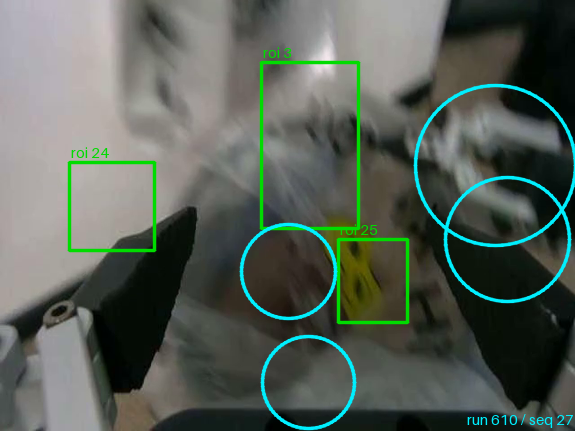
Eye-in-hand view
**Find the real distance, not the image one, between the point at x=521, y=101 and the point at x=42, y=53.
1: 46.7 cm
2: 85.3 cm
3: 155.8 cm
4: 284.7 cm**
2: 85.3 cm

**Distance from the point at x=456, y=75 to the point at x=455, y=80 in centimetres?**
1.9 cm

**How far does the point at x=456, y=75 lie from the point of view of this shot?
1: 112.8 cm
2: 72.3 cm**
2: 72.3 cm

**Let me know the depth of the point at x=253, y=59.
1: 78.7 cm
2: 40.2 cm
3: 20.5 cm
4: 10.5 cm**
2: 40.2 cm

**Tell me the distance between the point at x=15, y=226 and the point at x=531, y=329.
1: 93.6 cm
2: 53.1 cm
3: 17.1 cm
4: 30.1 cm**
2: 53.1 cm

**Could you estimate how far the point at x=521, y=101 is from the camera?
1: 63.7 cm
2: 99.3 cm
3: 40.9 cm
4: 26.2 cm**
1: 63.7 cm

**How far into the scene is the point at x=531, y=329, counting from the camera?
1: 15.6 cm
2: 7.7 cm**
2: 7.7 cm

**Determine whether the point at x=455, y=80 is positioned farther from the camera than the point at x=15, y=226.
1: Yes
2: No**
1: Yes

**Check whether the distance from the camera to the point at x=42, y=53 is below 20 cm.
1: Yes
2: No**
2: No

